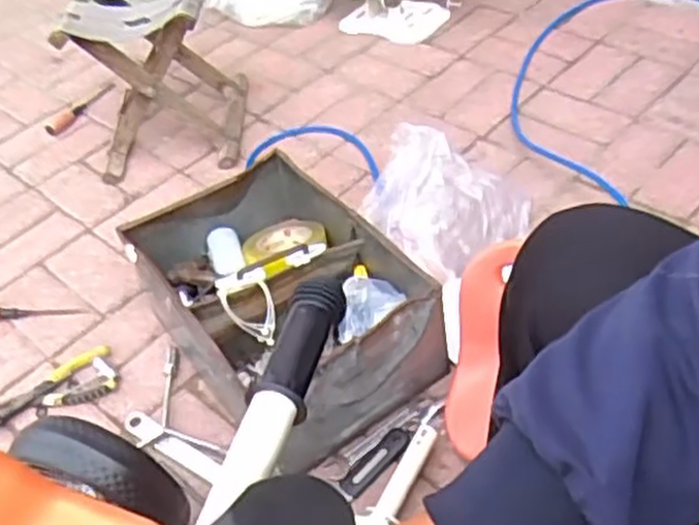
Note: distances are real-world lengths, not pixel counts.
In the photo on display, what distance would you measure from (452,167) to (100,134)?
722 millimetres

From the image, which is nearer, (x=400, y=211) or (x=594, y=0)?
(x=400, y=211)

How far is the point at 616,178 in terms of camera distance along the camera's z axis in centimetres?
126.3

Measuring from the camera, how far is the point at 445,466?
95.8cm

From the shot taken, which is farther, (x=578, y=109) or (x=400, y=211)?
(x=578, y=109)

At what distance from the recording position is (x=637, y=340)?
372mm

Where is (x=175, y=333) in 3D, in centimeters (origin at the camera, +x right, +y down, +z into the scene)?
(-25.4, 10.3, 115.2)

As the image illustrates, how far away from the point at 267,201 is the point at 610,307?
85.7 cm

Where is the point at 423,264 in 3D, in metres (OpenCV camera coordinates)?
(0.110, 0.002, 1.145)

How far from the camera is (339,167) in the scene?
1382 millimetres

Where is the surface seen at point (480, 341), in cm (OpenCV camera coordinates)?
(16.7, 10.1, 98.8)

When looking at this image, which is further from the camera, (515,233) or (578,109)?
(578,109)

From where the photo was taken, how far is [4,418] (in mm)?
1086

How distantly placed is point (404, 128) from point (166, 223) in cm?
40.0

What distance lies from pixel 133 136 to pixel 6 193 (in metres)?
0.246

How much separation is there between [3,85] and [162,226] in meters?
0.766

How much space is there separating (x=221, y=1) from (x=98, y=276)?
83.4cm

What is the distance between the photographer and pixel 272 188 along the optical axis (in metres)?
1.199

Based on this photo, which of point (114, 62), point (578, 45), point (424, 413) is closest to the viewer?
point (424, 413)

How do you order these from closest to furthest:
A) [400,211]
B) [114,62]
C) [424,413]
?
[424,413]
[400,211]
[114,62]

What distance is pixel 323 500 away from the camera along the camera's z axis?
1.022 ft

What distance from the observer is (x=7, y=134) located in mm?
1550

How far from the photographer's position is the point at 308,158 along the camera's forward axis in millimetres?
1405
